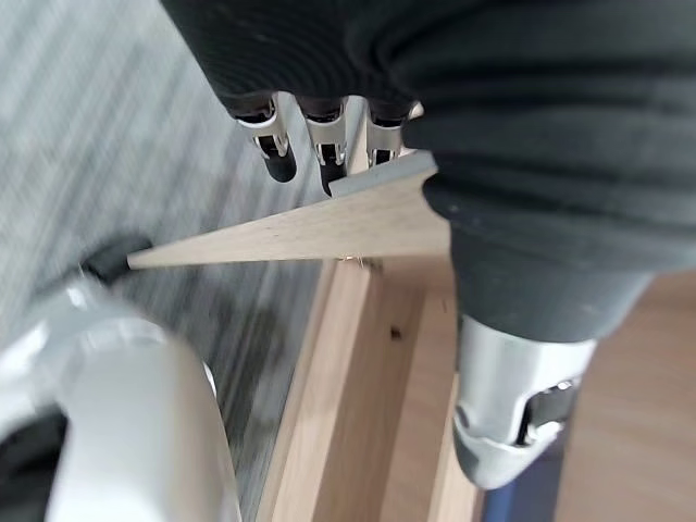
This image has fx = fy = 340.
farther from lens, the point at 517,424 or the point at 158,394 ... The point at 158,394.
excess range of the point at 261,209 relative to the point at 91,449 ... 0.577 metres.
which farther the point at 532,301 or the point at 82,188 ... The point at 82,188.
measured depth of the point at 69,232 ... 0.553 metres.
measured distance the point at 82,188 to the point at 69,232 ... 0.075 metres.
